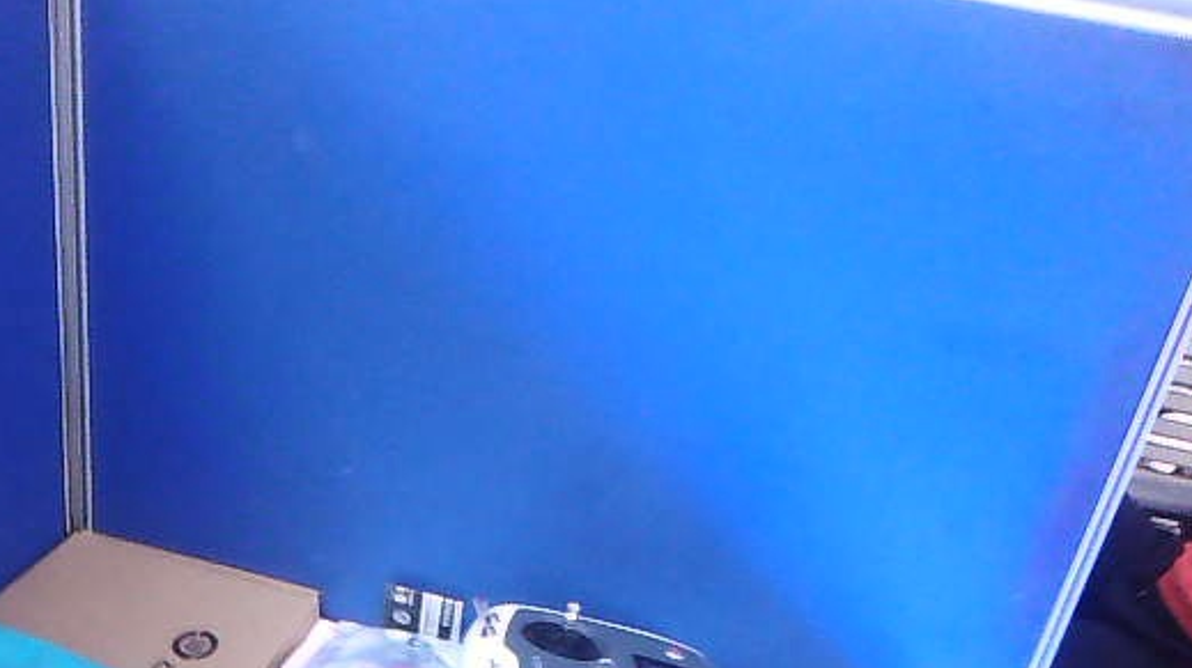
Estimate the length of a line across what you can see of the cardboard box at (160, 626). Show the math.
Actual span ≈ 17.4 cm
Edge pixels: (9, 585), (281, 660)
Span in the image = √((281 - 9)² + (660 - 585)²) = 282 px
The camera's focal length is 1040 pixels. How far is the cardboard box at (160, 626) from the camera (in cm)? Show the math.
Depth = focal length × actual span / span in the image = 1040 × 17.4 / 282 = 64.2 cm
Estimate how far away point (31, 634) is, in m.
0.555
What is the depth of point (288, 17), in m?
0.529
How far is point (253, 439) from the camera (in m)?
0.634
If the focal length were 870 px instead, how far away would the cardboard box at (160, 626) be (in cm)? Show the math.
Depth = focal length × actual span / span in the image = 870 × 17.4 / 282 = 53.7 cm
